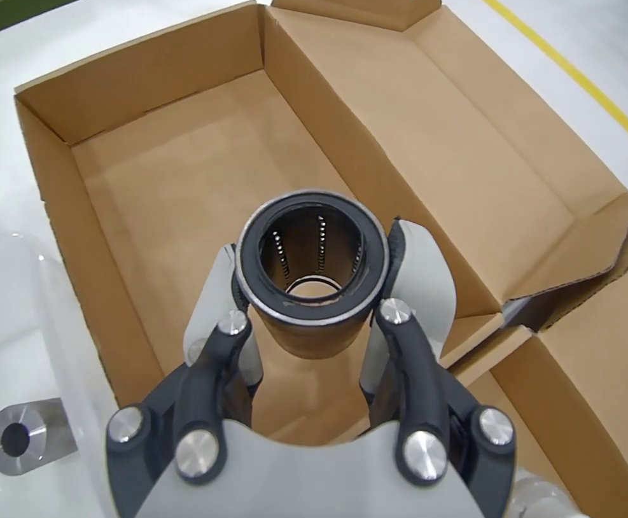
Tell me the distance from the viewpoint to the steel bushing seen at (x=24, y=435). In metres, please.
0.166 metres.
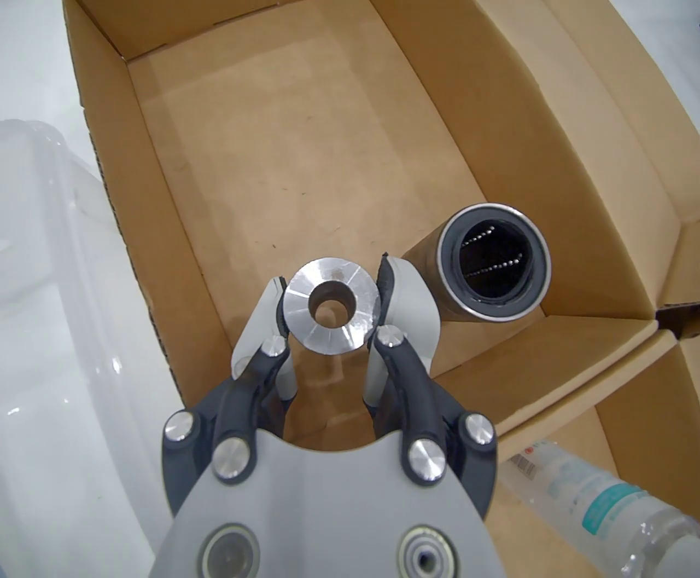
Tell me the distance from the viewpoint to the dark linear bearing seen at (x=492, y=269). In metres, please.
0.129 metres.
